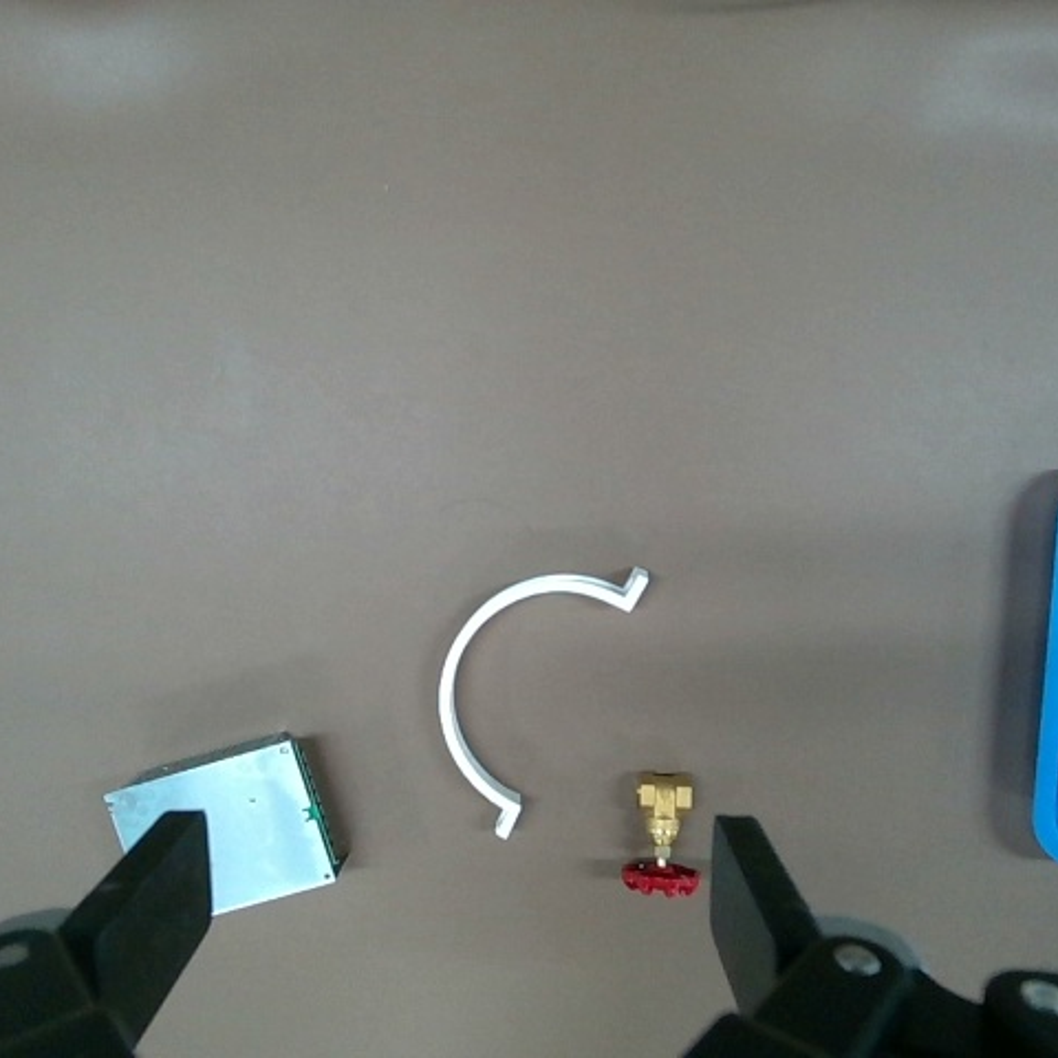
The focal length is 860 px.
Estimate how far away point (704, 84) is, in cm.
55.0
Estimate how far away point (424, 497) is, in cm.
57.2
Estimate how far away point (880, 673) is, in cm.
57.3
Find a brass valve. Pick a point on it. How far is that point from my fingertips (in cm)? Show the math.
Where the fingertips would meet: pixel (460, 860), depth: about 16.4 cm
Brass valve: pixel (666, 794), depth: about 55.8 cm
Ahead = object depth - fingertip depth = 55.8 - 16.4 = 39.4 cm
Right of the fingertips: about 11.0 cm
Down from the fingertips: about 10.6 cm
Straight-line distance = sqrt(ahead^2 + right^2 + down^2) = sqrt(39.4^2 + 11.0^2 + 10.6^2) = 42.3 cm
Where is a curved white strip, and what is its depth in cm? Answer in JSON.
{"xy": [622, 596], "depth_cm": 55.0}
